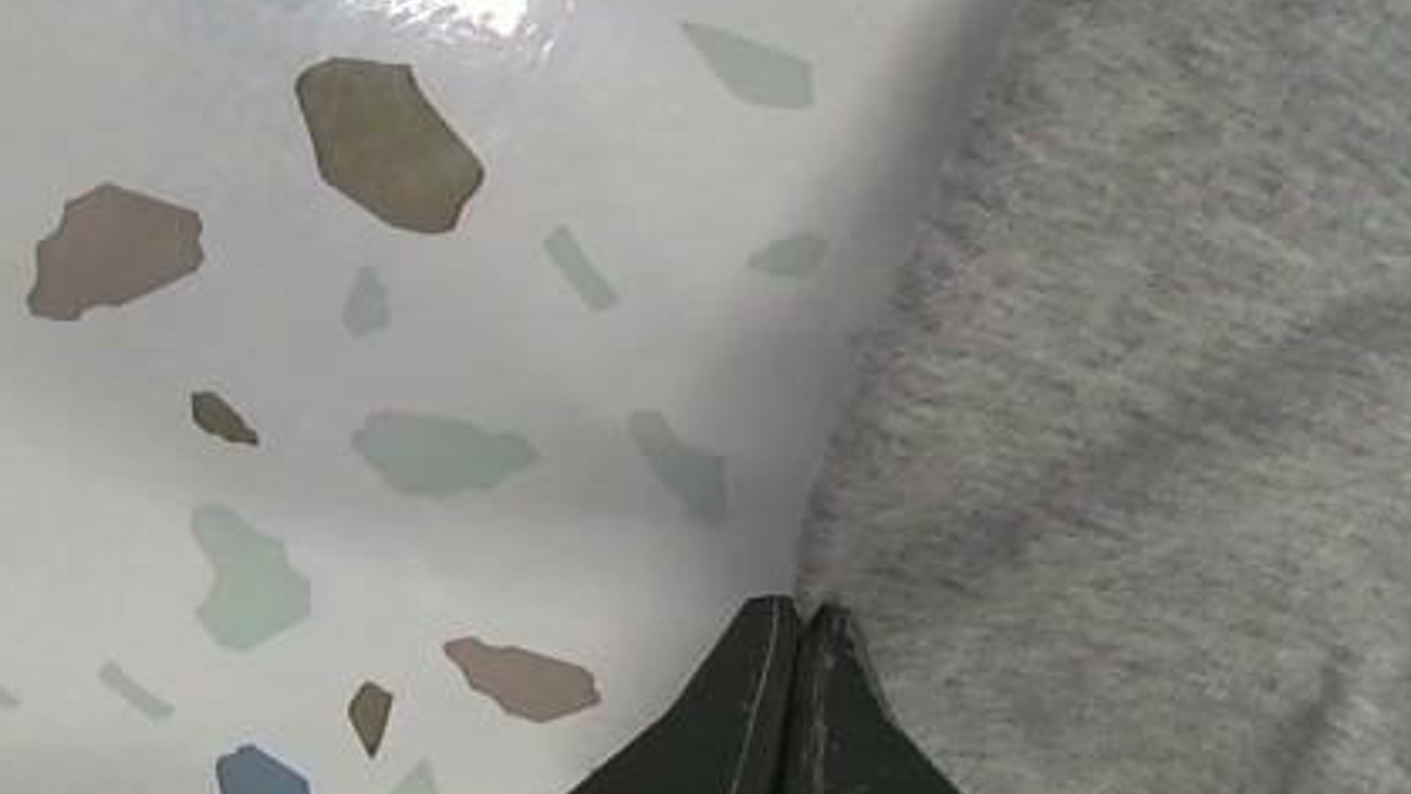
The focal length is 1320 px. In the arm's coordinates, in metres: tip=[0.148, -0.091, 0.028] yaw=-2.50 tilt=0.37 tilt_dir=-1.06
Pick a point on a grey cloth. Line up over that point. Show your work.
Grey cloth: pixel (1378, 478)
Where the gripper would land: (798, 548)
Error right in the image ≈ 0.072 m
Error up in the image ≈ 0.008 m
Image right, in the arm's axes = (cos(yaw), sin(yaw)) = (cos(-2.50), sin(-2.50)) = (-0.801, -0.598)
Image up, in the arm's axes = (-sin(yaw), cos(yaw)) = (0.598, -0.801)
Move = error right * image right + error up * image up = 0.072 * (-0.801, -0.598) + 0.008 * (0.598, -0.801) = (-0.053, -0.049) m
Goal = tip + move = (0.148, -0.091) + (-0.053, -0.049) = (0.095, -0.140) m
Length of the move = sqrt((-0.053)^2 + (-0.049)^2) = 0.072 m
Lined up already (within 0.02 m)? 0.072 >= 0.02, so no
